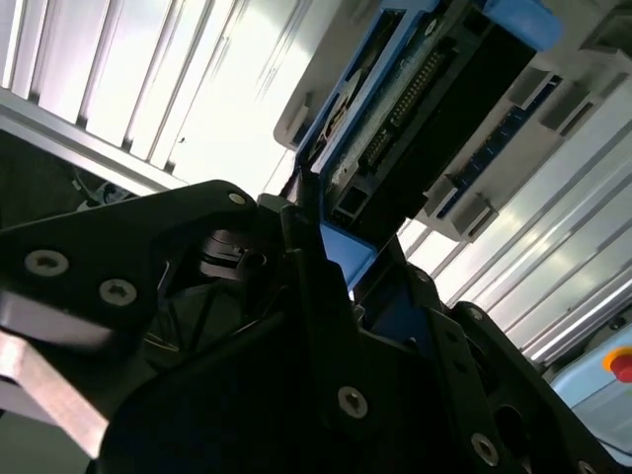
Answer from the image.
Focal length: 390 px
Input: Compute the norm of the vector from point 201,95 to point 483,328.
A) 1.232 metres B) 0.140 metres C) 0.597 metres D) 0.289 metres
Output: D
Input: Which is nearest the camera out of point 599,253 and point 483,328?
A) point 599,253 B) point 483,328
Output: B
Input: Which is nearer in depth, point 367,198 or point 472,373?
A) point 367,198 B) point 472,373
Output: B
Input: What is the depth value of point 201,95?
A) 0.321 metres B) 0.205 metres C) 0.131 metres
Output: A
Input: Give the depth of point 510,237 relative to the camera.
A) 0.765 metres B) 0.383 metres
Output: B
